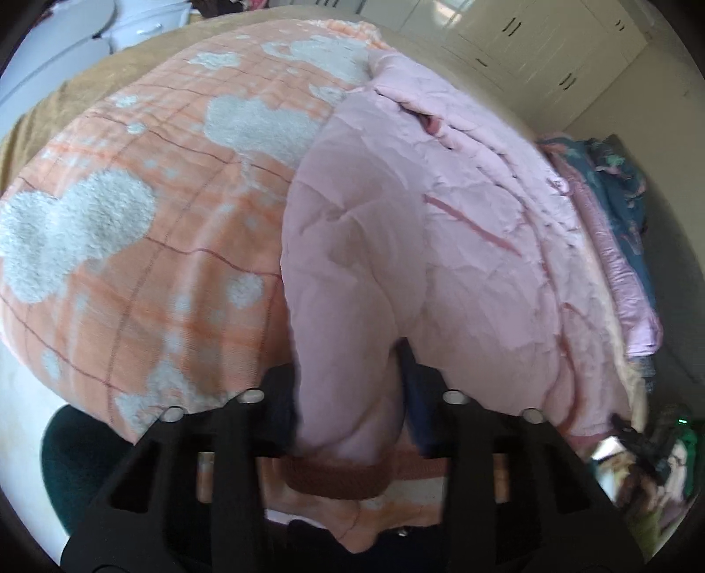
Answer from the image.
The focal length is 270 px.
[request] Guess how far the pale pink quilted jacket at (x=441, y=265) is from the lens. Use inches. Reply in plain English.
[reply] 6.8 inches, roughly.
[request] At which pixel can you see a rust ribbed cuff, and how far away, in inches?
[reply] (x=335, y=478), 2.9 inches
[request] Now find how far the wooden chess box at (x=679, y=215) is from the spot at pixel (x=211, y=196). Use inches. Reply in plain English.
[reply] I'd need a view that shows the wooden chess box, and this one doesn't.
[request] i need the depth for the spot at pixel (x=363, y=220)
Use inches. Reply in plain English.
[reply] 5.4 inches, roughly.
